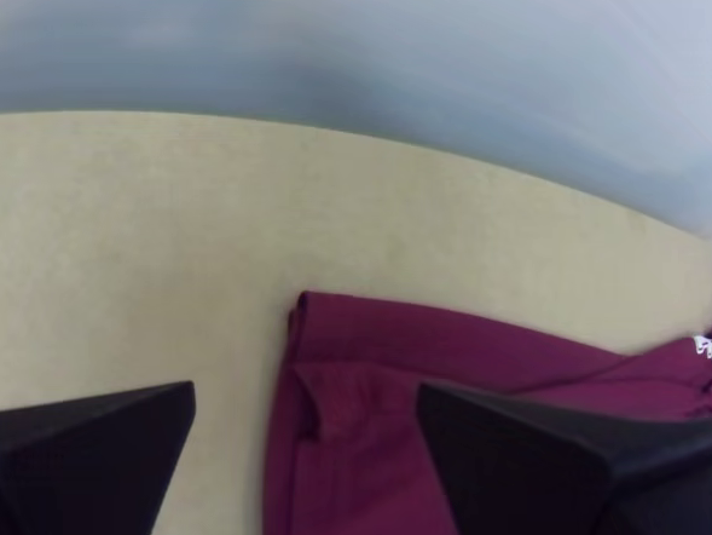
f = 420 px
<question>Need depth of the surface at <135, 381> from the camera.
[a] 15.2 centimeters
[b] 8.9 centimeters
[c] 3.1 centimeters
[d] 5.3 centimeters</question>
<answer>a</answer>
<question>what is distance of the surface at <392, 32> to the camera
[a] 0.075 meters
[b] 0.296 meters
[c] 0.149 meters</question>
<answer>b</answer>
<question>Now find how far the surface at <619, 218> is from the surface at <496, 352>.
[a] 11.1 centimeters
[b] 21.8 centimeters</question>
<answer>b</answer>
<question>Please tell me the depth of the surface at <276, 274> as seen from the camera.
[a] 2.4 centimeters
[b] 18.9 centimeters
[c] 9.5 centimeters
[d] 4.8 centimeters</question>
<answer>b</answer>
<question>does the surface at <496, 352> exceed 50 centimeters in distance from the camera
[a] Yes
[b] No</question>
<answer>b</answer>
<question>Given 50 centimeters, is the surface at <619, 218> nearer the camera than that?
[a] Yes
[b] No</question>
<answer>a</answer>
